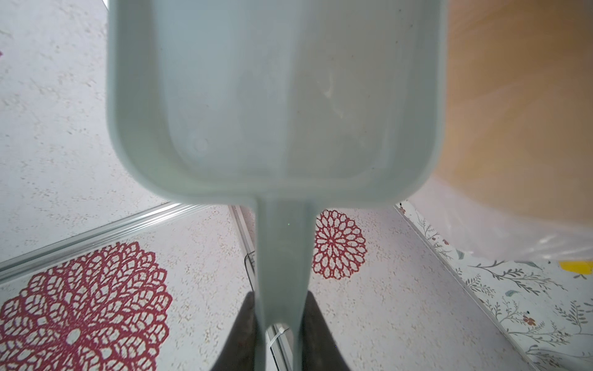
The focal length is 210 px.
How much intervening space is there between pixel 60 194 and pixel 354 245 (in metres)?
0.65

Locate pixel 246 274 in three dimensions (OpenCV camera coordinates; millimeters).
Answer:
(-75, 192, 478)

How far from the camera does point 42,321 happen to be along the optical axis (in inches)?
16.93

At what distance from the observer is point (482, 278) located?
36.4 cm

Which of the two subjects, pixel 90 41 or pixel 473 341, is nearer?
pixel 90 41

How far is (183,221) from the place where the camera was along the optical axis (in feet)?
1.82

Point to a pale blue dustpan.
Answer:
(272, 96)

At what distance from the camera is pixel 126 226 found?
0.53 metres

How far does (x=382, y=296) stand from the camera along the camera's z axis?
454 mm

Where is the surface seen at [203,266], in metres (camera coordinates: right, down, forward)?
(-0.176, 0.179, 0.490)

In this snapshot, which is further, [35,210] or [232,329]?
[35,210]

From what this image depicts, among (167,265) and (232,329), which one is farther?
(167,265)

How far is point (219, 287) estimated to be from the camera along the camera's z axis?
46.4 centimetres

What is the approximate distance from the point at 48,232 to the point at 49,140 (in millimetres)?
254

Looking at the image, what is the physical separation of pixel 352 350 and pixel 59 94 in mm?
642

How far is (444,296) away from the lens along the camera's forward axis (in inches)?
17.72

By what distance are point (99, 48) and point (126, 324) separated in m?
0.47

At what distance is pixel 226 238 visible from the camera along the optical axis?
52.8 cm
